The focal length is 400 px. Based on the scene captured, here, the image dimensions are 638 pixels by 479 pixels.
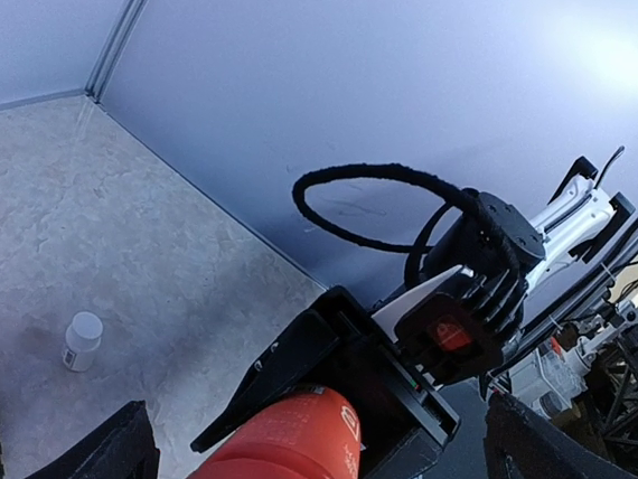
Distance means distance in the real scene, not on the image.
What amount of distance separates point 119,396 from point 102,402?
0.063 feet

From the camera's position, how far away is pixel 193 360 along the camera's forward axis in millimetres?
412

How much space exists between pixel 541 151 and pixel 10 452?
78.9 centimetres

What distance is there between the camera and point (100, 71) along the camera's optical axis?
0.678 meters

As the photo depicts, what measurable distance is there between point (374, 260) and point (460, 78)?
0.358 meters

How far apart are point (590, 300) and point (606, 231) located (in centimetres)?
35.4

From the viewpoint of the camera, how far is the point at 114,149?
1.936 feet

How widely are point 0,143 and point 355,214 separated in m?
0.596

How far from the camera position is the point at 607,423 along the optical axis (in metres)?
2.678

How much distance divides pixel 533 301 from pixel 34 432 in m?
0.804

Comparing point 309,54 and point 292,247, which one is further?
point 292,247

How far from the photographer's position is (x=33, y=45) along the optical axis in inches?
18.51

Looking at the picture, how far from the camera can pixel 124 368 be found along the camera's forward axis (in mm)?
350

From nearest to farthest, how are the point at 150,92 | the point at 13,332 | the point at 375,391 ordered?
the point at 375,391, the point at 13,332, the point at 150,92

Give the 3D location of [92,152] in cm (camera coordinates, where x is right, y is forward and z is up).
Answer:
(-36.0, 54.7, 13.6)

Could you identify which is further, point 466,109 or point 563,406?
point 563,406

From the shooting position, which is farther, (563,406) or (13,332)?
(563,406)

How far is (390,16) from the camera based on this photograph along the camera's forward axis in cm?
55.8

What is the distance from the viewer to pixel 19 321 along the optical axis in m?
0.302

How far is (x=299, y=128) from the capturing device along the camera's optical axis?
667 millimetres

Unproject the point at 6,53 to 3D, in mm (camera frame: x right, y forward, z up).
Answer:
(-485, 428, 285)

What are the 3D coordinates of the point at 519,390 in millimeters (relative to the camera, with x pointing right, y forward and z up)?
(463, 788, -349)

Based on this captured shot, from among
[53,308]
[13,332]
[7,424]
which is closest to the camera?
[7,424]
